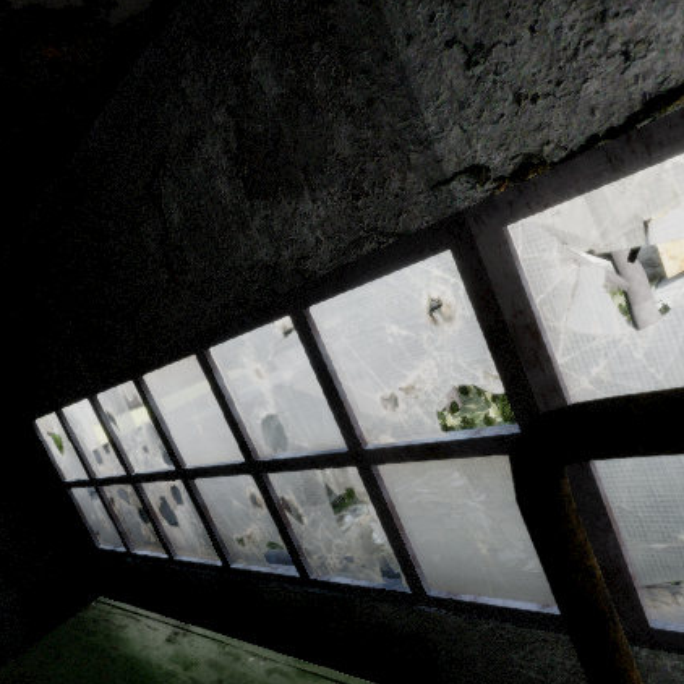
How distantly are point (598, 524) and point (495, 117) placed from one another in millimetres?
2078

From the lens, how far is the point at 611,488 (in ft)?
29.4

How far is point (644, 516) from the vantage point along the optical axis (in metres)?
7.91

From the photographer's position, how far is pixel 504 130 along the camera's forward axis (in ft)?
7.45

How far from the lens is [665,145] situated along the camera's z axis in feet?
6.48

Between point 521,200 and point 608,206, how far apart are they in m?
6.13

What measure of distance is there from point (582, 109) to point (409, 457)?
216 centimetres

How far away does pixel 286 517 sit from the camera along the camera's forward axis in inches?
180

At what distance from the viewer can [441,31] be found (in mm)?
2298

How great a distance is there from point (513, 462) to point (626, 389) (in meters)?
13.3

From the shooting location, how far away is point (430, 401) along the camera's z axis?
1769 centimetres

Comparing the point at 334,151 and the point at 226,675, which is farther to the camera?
the point at 226,675

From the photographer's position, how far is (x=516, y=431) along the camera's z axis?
2.80 meters

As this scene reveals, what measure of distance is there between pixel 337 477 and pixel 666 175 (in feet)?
31.9

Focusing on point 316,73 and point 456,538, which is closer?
point 316,73

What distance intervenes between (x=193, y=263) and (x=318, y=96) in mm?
1697

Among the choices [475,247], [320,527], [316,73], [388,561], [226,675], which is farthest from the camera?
[320,527]

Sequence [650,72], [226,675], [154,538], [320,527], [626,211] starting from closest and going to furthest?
1. [650,72]
2. [226,675]
3. [320,527]
4. [154,538]
5. [626,211]

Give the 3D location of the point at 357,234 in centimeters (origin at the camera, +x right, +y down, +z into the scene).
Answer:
(9, -60, 294)

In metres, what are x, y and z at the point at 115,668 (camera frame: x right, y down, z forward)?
(-1.74, 2.51, 3.91)

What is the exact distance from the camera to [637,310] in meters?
7.59

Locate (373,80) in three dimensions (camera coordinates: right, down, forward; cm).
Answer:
(15, -127, 257)
